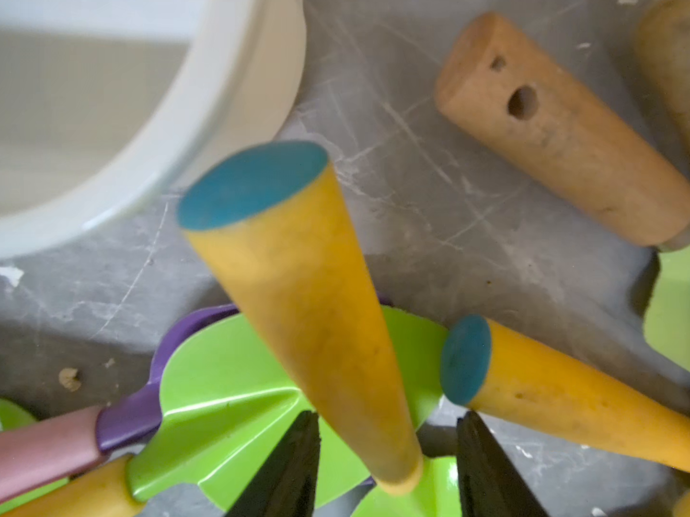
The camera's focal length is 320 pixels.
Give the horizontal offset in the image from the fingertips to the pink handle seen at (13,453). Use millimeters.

left by 105 mm

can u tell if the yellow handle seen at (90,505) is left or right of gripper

left

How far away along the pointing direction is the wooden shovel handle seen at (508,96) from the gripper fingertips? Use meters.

0.014 m

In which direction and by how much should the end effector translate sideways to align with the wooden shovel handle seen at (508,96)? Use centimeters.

right by 2.7 cm

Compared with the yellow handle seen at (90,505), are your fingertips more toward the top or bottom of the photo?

top

